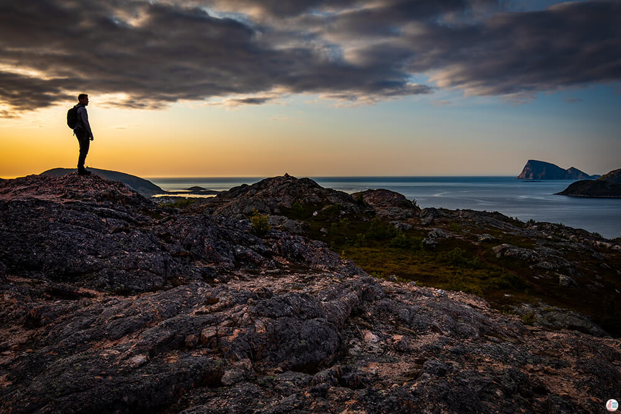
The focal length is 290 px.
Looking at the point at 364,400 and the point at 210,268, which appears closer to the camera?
the point at 364,400

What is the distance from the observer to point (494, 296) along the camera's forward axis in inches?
2121

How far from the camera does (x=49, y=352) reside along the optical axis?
8.61 m

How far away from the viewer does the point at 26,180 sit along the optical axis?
2361 centimetres

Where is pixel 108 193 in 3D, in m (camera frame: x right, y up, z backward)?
(-15.96, 1.03, -23.09)

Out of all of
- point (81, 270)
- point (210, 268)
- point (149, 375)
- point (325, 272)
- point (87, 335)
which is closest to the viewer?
point (149, 375)

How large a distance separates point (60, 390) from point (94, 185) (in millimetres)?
21276

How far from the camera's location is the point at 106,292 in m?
13.8

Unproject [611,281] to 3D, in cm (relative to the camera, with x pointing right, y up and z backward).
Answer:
(7459, -1844, -7238)

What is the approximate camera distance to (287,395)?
8320 mm

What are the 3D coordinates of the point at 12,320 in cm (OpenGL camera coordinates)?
(-1063, -406, -1045)

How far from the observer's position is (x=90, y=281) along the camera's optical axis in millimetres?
14070

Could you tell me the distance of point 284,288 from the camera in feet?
58.0

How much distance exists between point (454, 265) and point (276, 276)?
227ft

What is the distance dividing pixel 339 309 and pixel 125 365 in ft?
30.4

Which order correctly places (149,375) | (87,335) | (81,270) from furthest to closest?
1. (81,270)
2. (87,335)
3. (149,375)

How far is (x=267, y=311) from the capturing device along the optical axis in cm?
1191

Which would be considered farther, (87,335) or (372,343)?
(372,343)

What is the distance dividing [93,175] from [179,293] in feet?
58.9

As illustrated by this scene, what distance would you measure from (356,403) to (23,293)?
13.6 metres

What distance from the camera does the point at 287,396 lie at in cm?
827

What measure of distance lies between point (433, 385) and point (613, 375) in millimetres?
9736

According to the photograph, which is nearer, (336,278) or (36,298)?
(36,298)
